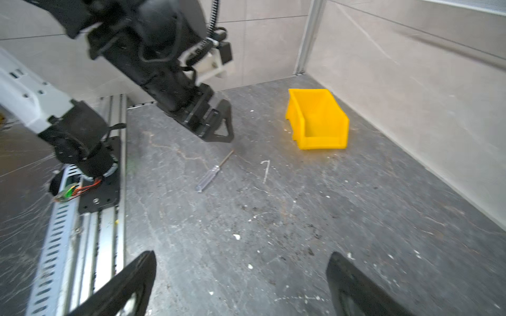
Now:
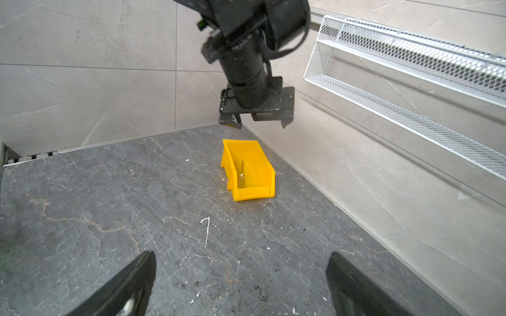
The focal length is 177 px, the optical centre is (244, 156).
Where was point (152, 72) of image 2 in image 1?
[223, 25]
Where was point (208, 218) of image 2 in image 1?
[268, 161]
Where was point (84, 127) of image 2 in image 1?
hidden
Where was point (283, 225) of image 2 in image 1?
[349, 179]
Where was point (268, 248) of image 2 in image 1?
[327, 196]
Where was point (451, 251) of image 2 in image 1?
out of view
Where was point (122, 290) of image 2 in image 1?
on the gripper
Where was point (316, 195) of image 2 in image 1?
[398, 156]
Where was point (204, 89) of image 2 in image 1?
[272, 39]
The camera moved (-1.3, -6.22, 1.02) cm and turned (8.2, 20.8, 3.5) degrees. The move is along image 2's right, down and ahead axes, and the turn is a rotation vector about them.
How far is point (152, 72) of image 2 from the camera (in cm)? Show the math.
In image 1: (223, 25)
Lens distortion: small, but non-square pixels can throw off triangulation
Depth ≈ 54.9 cm
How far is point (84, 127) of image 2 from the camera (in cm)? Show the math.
In image 1: hidden, so can't triangulate
Depth ≈ 50.8 cm
